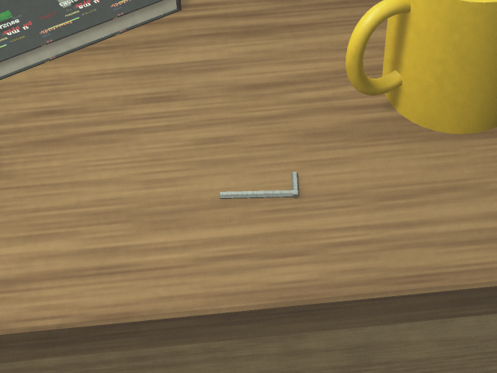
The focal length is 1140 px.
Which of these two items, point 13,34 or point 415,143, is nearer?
point 415,143

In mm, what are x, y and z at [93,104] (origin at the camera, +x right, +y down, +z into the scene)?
(-95, -50, 700)

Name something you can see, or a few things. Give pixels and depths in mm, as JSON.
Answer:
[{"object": "mug", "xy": [433, 61], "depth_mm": 642}]

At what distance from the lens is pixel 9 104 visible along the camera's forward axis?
2.300 ft

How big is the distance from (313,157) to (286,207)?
1.64 inches

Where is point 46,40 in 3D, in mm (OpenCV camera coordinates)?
(-128, -92, 718)

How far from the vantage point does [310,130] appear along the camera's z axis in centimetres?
68.1

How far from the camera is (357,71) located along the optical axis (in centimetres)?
64.4

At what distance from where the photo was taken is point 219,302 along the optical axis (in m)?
0.598

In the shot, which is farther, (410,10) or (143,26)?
(143,26)

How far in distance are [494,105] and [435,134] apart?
0.127 feet

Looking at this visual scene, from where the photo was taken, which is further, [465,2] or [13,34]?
[13,34]

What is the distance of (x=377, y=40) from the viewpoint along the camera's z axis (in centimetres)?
73.5

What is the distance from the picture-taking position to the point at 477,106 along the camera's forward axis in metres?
0.661

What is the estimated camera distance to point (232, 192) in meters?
0.645

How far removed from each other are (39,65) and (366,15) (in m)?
0.222

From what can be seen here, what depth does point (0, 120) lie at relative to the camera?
0.692m

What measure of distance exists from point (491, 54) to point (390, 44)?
0.065 metres
